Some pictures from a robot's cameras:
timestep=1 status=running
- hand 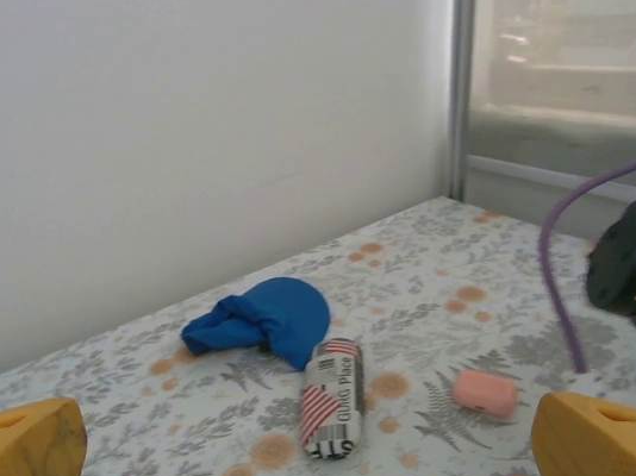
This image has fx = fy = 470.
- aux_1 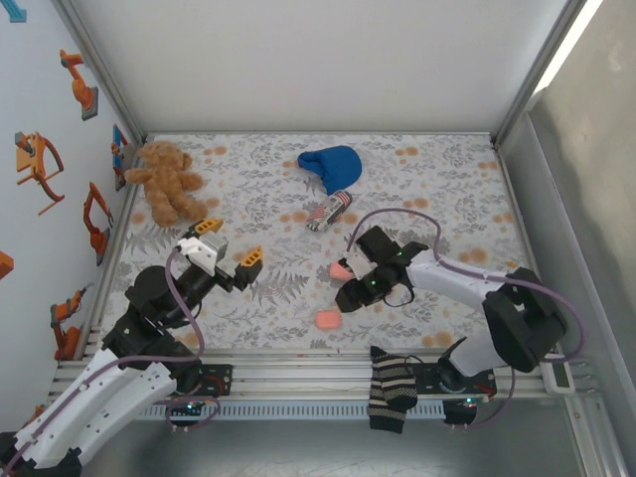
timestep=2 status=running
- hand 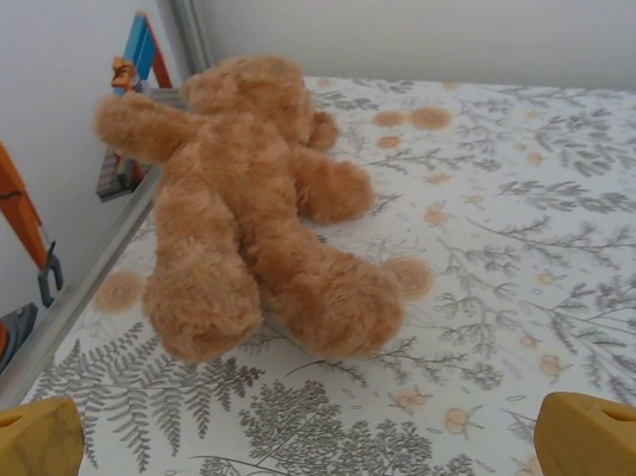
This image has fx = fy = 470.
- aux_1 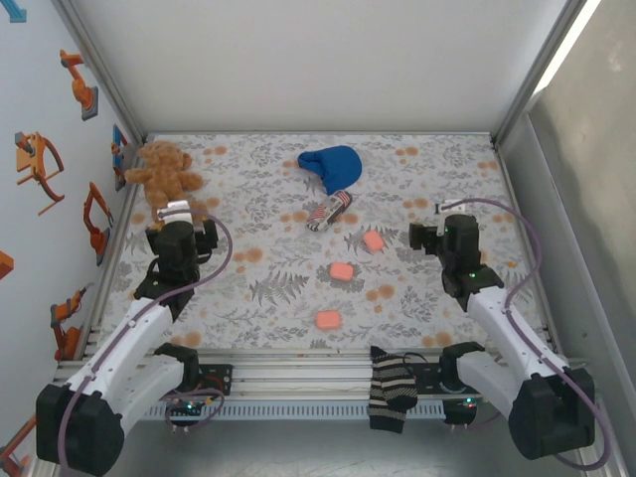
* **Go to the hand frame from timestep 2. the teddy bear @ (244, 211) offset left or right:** left 1.6 in
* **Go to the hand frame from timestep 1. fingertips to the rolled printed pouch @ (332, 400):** 15.2 in
